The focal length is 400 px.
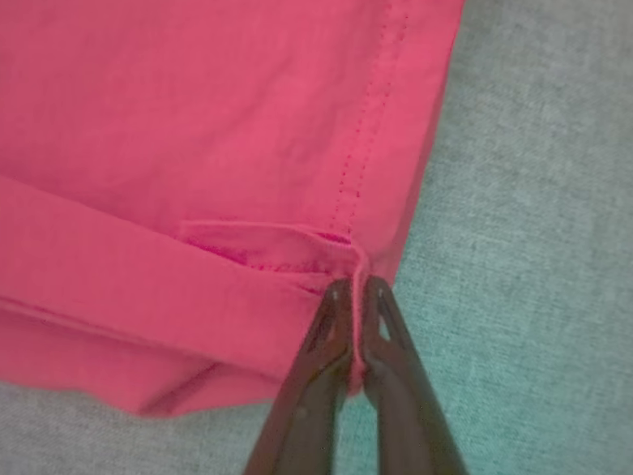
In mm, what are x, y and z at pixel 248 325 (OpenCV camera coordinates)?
(-16, 21, 96)

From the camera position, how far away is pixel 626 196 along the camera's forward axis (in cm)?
10.6

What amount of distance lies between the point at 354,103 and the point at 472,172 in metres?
0.036

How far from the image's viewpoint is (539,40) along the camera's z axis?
0.104 meters

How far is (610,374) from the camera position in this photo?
0.358ft

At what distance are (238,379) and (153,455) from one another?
0.039 m

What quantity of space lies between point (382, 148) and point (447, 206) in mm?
24

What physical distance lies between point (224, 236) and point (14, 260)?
0.045 meters

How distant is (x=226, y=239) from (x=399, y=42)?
6.5cm

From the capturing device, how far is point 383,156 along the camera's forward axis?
9.9 centimetres

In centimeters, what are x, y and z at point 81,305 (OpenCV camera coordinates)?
(-5.2, 1.5, 9.2)

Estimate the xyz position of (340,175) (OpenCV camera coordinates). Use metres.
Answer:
(0.006, -0.016, 0.101)

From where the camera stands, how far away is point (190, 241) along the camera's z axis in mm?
102

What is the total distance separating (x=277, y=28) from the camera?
10.0 centimetres

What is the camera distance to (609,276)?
0.352 feet

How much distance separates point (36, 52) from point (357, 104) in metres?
0.079

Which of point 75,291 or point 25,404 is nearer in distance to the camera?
point 75,291

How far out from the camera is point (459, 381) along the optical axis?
0.360 feet

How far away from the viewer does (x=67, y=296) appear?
0.302ft
